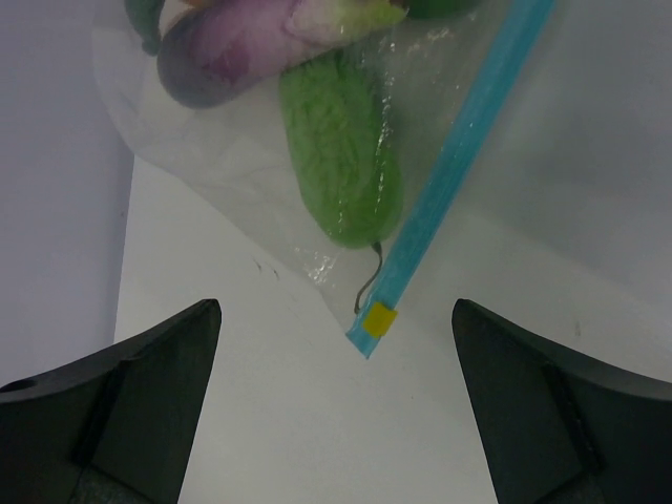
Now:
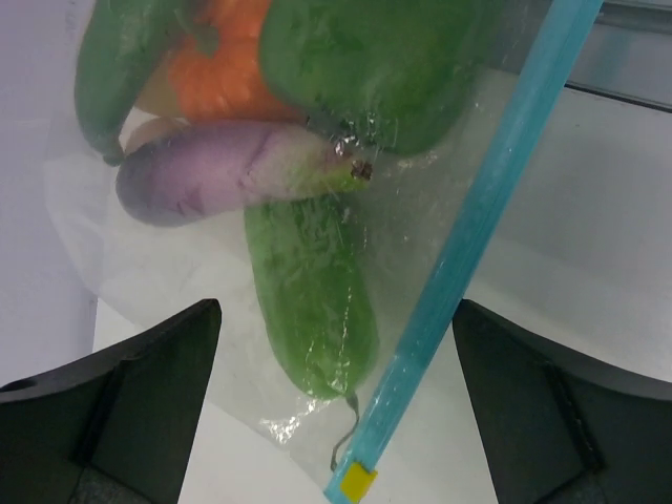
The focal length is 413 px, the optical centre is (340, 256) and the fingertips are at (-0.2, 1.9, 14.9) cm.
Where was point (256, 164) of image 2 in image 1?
[300, 4]
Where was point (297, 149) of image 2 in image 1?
out of view
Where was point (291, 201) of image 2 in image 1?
[332, 47]
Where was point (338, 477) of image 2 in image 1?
[361, 318]
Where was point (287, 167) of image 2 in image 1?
[329, 3]
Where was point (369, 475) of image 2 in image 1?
[390, 312]
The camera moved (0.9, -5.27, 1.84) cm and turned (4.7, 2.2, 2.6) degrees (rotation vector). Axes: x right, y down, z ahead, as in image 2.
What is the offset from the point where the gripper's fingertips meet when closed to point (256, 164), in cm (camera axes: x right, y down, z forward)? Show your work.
In image 1: (300, 4)
Lens distortion: small
Without the rotation = (300, 4) rotated by (-4.7, -2.2, -2.6) degrees = (276, 50)
Shift in y = 50 - 164 = -114 px
Pixels from centre = 50 - 256 = -206 px
Depth = (focal length * move down - pixels from centre * move ahead) / shift = (413 * (-5.27) - (-206) * 1.84) / (-114) = (-2176.51 - (-379.04)) / (-114) = -1797.47 / (-114) = 15.8 cm
Right of the camera = (x - centre x) * depth / focal length = (256 - 340) * 15.8 / 413 = -3.2 cm
Down from the camera = (y - centre y) * depth / focal length = (164 - 256) * 15.8 / 413 = -3.5 cm
Offset = (right, down, depth) - fingertips = (-3.2, -3.5, 15.8) - (-0.2, 1.9, 14.9) = (-3.0, -5.4, 0.9) cm
Would closing now pinch that exact spot? no
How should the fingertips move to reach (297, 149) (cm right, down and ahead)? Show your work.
In image 1: out of view, so can't triangulate
Estimated depth ≈ 14.6 cm
Right of the camera = (x - centre x) * depth / focal length = (297 - 340) * 14.6 / 413 = -1.5 cm
Down from the camera = (y - centre y) * depth / focal length = (149 - 256) * 14.6 / 413 = -3.8 cm
Offset = (right, down, depth) - fingertips = (-1.5, -3.8, 14.6) - (-0.2, 1.9, 14.9) = (-1.3, -5.7, -0.3) cm
Would closing now pinch that exact spot? no
